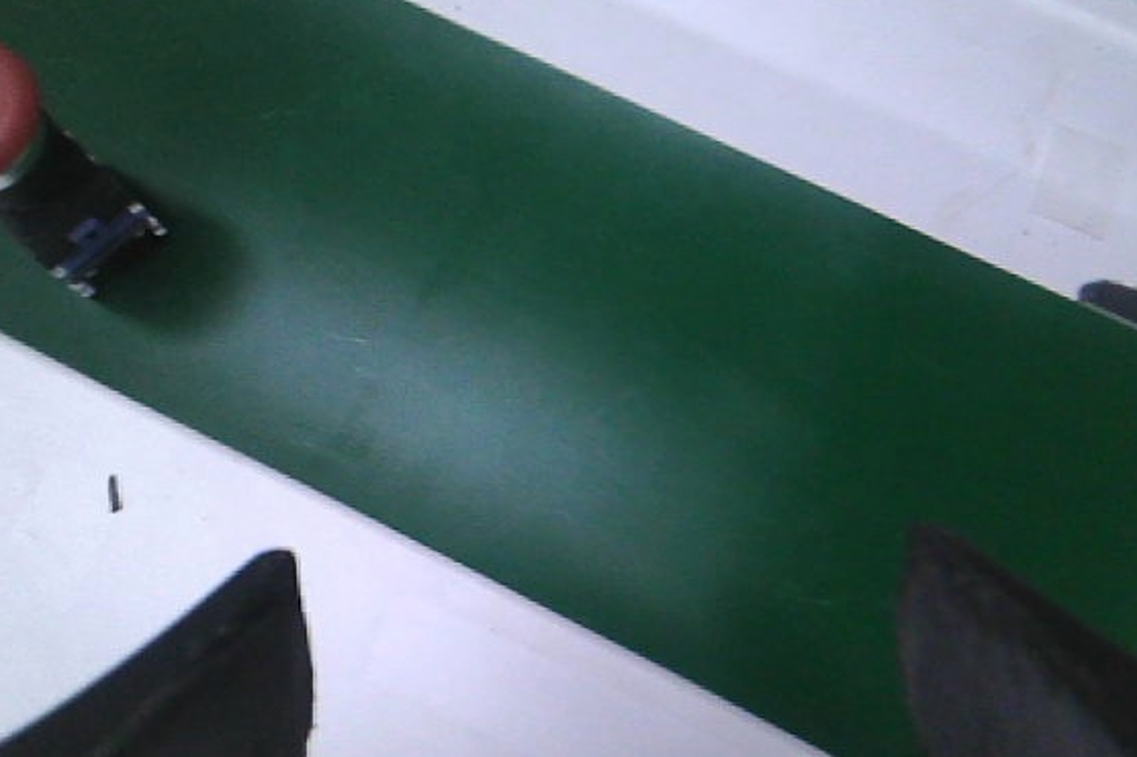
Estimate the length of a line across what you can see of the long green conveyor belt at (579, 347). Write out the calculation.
Actual span ≈ 14.5 cm
Edge pixels: (479, 570), (678, 128)
Span in pixels = sqrt((678 - 479)^2 + (570 - 128)^2) = 485 px
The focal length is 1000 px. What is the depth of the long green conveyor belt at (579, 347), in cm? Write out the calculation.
Distance = focal length * actual span / span in pixels = 1000 * 14.5 / 485 = 29.9 cm
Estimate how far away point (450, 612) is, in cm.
34.1
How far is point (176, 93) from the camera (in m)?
0.312
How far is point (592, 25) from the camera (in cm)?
39.9
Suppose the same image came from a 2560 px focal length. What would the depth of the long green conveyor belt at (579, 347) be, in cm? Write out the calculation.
Distance = focal length * actual span / span in pixels = 2560 * 14.5 / 485 = 76.5 cm
